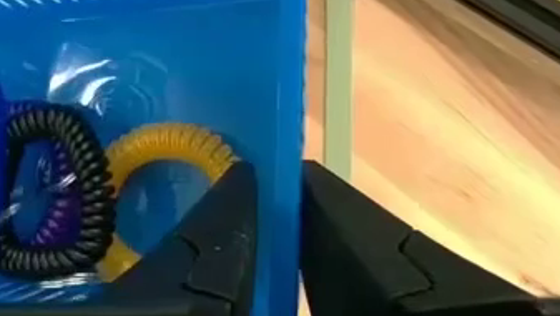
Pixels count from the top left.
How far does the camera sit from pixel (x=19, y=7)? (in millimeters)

Around 171 mm.

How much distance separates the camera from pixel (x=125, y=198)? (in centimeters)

That's 16.0 cm.

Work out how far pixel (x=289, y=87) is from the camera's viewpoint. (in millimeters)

About 96 mm from the camera.

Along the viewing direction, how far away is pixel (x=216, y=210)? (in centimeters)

Its depth is about 8.2 cm.

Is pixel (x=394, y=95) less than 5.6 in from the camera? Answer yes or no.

No.

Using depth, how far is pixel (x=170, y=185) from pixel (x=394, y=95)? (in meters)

Looks like 0.172 m.

